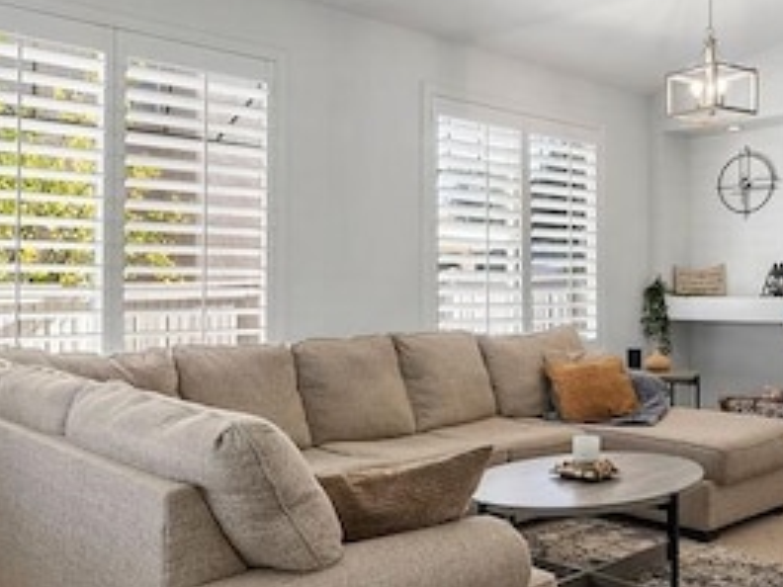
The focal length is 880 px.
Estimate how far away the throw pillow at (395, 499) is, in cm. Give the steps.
Endpoints: (319, 484), (492, 448)
Actual size ≈ 39.8 cm
Size in pixels = √((492 − 319)² + (484 − 448)²) = 177 px
Distance = focal length × actual size / size in pixels = 880 × 39.8 / 177 = 197.9 cm
